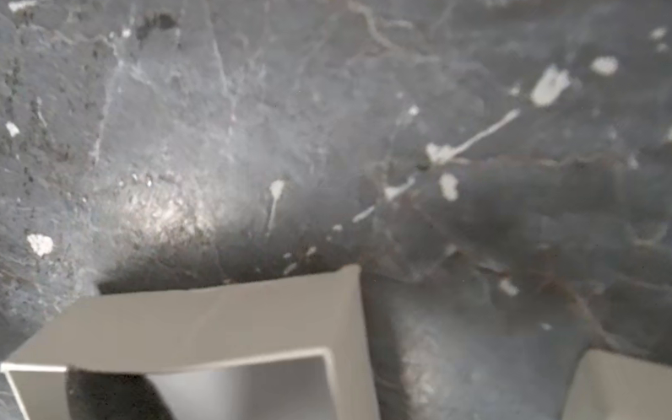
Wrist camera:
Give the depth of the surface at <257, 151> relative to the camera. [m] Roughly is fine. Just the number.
0.12

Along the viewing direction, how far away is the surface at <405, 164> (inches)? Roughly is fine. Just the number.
4

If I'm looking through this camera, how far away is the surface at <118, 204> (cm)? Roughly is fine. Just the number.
13

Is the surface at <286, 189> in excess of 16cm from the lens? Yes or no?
No

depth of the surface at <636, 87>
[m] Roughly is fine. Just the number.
0.10

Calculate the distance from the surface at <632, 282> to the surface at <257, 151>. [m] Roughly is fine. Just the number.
0.07

